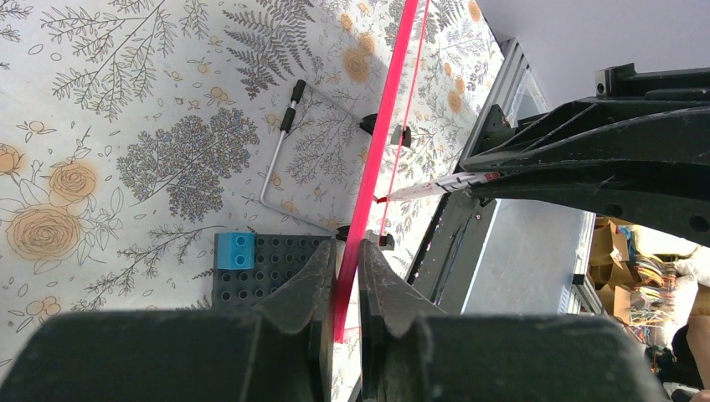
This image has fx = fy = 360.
**In this frame, does nudging the blue block located at 235,242 right put more distance between it and the gripper? (yes/no)**
No.

**Would the gripper be moving toward the black grip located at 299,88 if it traveled left? (yes/no)**
Yes.

**with the blue block located at 235,242 as reference, is the black grip up or down in the image**
Up.

